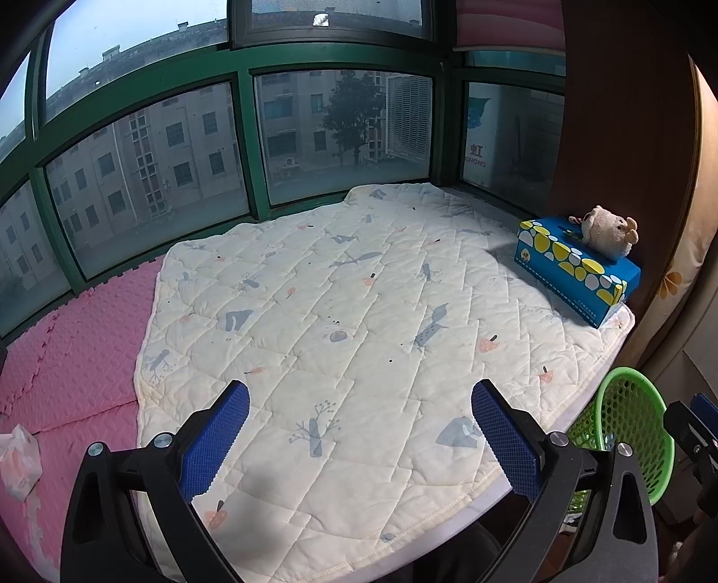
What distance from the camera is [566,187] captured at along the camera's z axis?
41.8 cm

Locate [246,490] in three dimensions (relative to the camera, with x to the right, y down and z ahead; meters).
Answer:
(-0.105, 0.175, 0.202)

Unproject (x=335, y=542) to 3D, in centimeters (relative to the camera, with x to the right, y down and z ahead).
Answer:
(-1.9, 19.9, 16.8)

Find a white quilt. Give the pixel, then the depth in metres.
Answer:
[341, 305], 0.403 metres

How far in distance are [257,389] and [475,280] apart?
1.211ft

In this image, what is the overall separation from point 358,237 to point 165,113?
57.1 cm

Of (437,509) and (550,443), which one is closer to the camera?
(550,443)

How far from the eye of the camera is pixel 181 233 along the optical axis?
24.26 inches

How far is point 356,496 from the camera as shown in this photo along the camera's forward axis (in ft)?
0.662

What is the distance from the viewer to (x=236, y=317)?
38.8 centimetres

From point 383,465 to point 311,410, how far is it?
0.095m

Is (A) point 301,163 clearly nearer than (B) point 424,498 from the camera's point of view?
No

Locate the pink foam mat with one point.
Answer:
[72,341]

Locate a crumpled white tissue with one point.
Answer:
(18,462)

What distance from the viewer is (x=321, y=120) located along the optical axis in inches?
24.16

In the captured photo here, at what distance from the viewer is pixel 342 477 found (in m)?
0.217

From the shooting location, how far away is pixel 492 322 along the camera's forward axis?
1.178 feet

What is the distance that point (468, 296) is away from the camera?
0.404 meters

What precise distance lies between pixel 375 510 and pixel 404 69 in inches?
37.75

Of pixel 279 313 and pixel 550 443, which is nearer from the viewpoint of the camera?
pixel 550 443
